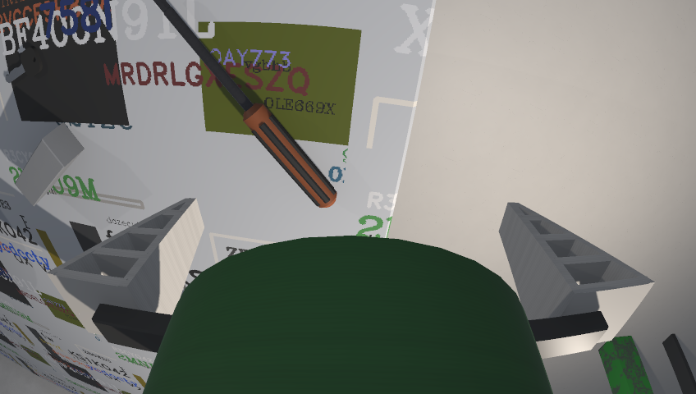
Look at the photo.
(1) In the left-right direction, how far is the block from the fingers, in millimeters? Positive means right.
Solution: -208
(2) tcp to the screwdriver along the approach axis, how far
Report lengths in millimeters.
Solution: 78
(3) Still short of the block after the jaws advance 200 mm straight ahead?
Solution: No
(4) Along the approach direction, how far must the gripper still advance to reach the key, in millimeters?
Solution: 96
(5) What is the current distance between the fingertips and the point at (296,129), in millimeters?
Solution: 96
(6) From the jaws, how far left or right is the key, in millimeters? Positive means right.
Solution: -223
